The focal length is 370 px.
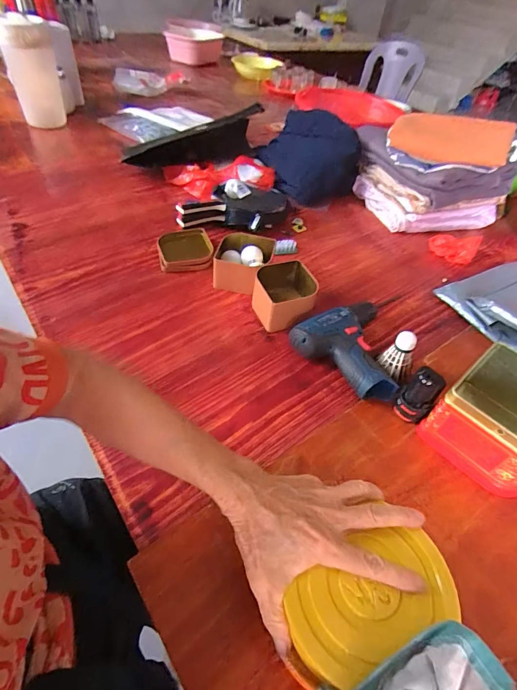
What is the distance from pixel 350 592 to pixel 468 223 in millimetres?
920

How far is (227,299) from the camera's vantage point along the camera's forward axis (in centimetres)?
65.7

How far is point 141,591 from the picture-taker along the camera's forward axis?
353mm

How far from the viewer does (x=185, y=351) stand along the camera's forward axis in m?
0.566

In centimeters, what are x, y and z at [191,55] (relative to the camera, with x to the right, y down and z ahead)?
(-33.8, -146.8, 187.0)

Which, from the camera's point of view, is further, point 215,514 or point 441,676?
point 215,514

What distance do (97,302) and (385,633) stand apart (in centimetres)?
57.7

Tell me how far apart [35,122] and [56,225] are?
553 mm

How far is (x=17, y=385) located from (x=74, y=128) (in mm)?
1145

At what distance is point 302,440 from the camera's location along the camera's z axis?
18.89 inches

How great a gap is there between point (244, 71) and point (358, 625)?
220.9 centimetres

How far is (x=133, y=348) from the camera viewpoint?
57.3cm

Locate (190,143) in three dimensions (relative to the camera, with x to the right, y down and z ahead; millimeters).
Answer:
(-171, -508, 927)

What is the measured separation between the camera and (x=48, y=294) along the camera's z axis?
24.41 inches

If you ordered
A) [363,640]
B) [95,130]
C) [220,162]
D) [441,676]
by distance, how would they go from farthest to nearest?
[95,130]
[220,162]
[363,640]
[441,676]

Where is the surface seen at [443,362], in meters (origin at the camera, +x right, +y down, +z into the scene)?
(0.303, 0.028, 0.604)

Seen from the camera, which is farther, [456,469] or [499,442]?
[456,469]

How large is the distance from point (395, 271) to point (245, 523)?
64.2cm

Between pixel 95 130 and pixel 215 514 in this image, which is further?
pixel 95 130

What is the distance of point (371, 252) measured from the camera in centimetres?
81.1

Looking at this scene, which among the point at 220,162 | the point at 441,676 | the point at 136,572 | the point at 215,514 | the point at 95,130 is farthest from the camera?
the point at 95,130

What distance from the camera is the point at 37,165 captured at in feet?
3.026

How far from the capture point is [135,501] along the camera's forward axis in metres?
0.415
